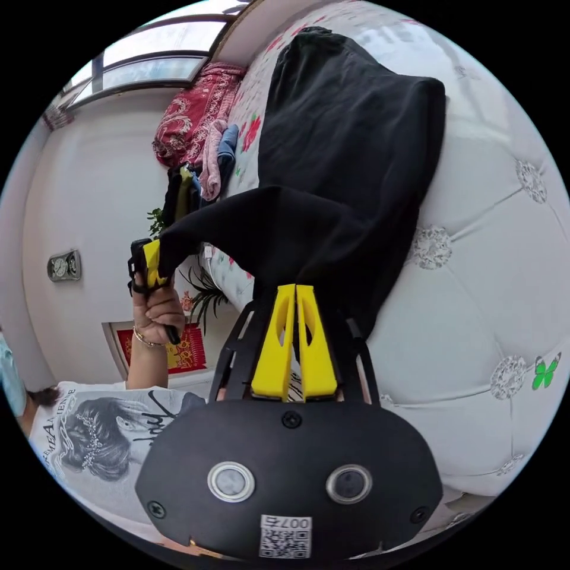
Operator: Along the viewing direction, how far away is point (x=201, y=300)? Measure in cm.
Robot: ~144.2 cm.
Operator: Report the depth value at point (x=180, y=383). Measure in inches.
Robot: ~65.1 in.
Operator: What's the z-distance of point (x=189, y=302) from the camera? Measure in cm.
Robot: ~137.5 cm.
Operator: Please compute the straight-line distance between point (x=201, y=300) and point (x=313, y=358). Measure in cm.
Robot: ~156.6 cm.
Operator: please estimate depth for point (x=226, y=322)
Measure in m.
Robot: ~1.768 m.
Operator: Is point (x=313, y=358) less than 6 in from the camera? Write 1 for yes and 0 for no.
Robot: 1
